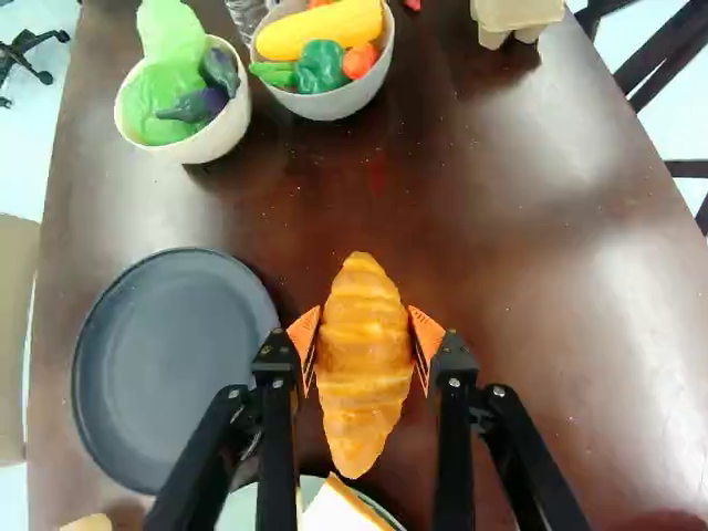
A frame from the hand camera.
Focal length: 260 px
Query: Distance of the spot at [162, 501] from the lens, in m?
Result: 0.080 m
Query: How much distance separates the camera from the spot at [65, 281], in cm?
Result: 34.1 cm
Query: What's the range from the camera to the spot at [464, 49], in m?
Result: 0.340 m
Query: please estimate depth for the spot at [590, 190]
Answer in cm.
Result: 27.8 cm
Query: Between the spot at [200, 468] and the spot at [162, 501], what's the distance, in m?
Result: 0.013 m
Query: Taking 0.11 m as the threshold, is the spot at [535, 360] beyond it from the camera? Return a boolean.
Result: true
